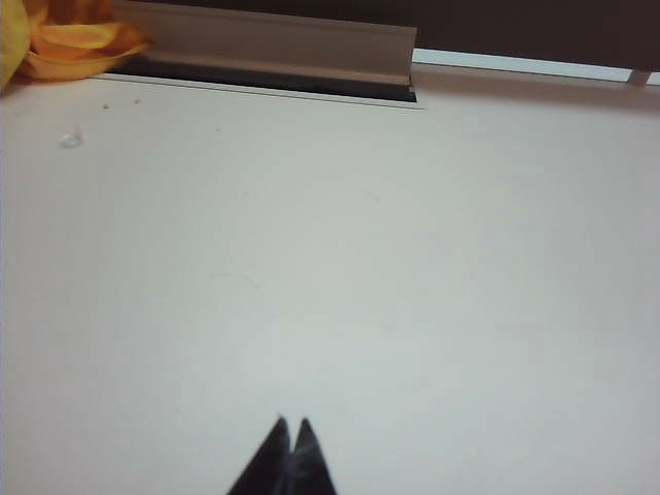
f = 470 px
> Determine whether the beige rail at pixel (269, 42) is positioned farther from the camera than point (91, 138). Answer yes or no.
yes
